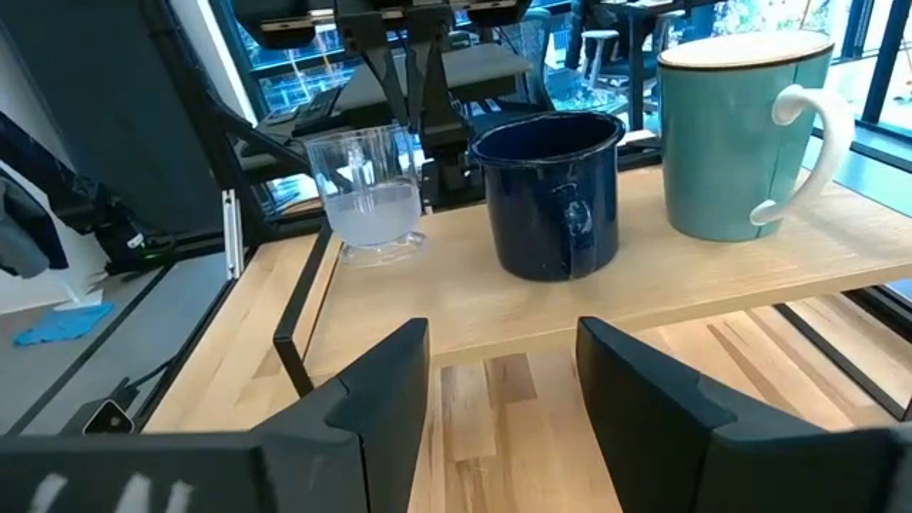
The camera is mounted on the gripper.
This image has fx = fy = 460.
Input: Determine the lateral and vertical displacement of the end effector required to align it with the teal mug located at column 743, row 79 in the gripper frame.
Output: Move 14.4 centimeters right and 5.9 centimeters up to align with the teal mug located at column 743, row 79.
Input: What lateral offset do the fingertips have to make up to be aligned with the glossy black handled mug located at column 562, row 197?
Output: Looks like 4.7 centimeters right.
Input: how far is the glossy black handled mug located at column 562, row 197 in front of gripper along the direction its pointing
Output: Approx. 17.2 centimeters.
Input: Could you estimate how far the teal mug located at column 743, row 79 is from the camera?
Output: Maybe 25.4 centimeters.
